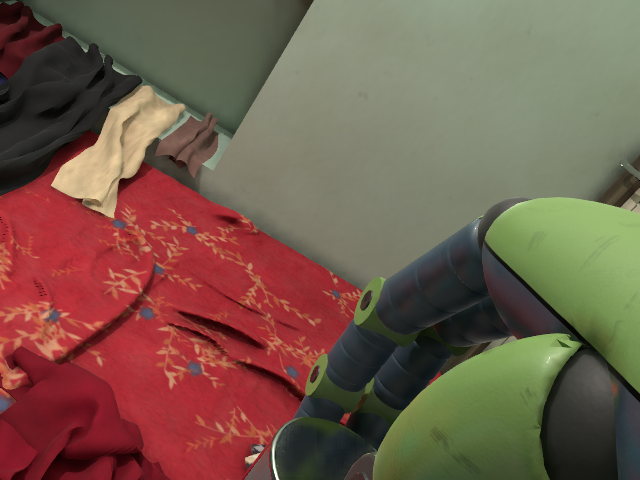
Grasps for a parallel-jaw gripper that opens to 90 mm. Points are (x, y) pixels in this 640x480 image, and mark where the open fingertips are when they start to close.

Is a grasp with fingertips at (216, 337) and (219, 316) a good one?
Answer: Yes

